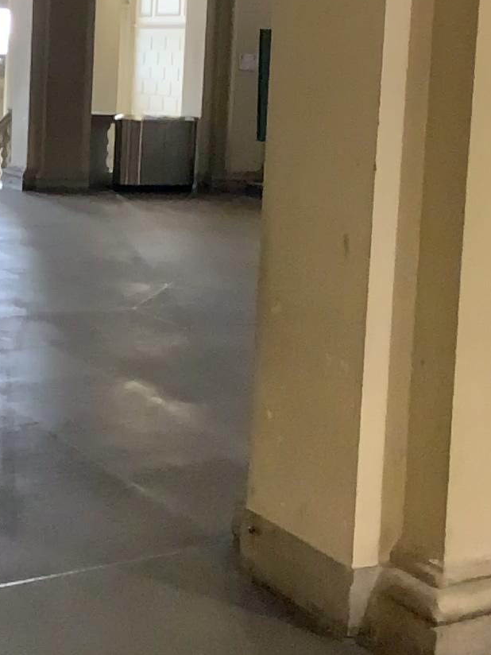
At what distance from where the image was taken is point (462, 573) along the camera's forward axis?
3.80 metres

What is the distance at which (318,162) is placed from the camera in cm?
384

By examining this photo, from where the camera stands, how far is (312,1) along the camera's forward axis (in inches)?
149

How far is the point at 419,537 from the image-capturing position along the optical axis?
12.7 feet

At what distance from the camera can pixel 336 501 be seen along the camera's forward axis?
12.9 ft

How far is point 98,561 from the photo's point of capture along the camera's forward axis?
14.1ft
